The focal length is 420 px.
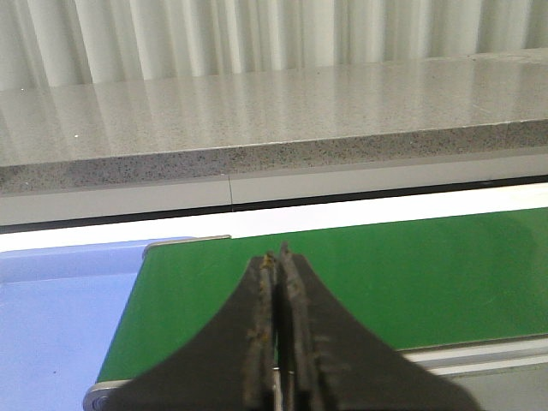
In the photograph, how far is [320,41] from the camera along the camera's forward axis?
100.9 cm

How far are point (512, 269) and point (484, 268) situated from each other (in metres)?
0.019

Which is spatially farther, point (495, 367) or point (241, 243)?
point (241, 243)

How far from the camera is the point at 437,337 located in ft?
0.844

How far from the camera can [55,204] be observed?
1.823ft

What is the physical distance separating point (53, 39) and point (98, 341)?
866 mm

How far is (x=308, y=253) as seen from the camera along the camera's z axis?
0.351 metres

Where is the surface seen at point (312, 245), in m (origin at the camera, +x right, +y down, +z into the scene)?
(0.032, 0.051, 0.361)

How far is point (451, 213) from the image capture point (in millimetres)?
523

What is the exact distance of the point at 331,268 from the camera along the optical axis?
0.329 metres

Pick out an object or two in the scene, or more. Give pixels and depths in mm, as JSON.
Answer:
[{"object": "blue tray", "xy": [51, 317], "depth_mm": 398}, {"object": "belt", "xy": [412, 275], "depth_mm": 315}]

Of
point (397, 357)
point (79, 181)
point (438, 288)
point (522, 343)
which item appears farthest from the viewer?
point (79, 181)

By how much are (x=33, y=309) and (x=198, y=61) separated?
2.411ft

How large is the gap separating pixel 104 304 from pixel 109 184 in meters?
0.189

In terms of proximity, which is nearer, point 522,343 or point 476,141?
point 522,343

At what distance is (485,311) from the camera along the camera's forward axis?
27.4 centimetres

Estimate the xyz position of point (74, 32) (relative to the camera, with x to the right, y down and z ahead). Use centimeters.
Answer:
(-47.0, -36.1, 99.6)

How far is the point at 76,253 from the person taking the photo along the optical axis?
449 millimetres
